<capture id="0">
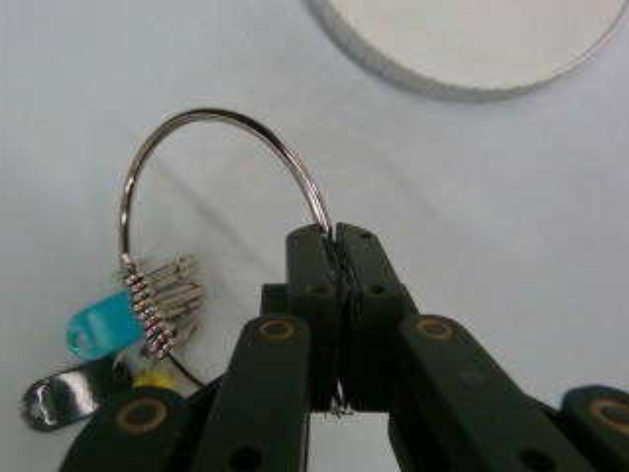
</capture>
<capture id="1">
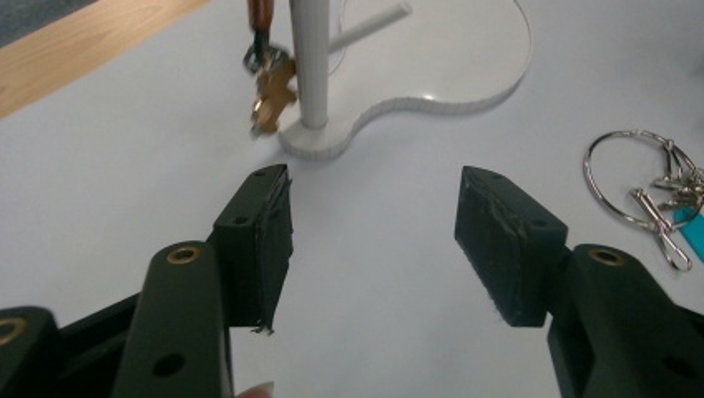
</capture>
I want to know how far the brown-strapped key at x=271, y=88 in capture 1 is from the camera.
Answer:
~21.9 centimeters.
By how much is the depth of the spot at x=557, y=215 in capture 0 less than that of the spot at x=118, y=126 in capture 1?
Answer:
5.1 centimeters.
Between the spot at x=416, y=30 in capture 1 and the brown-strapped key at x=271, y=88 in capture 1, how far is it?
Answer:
~15.6 centimeters.
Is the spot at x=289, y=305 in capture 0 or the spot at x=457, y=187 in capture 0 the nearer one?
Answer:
The spot at x=289, y=305 in capture 0.
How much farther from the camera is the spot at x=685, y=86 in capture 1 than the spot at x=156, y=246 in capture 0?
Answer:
14.0 centimeters.
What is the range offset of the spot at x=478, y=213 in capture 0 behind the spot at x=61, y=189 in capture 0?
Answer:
~2.9 centimeters.
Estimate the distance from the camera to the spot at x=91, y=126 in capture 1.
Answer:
~26.4 centimeters.
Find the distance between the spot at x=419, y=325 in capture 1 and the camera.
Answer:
~23.2 centimeters.
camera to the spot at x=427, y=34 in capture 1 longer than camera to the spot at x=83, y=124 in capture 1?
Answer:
Yes.
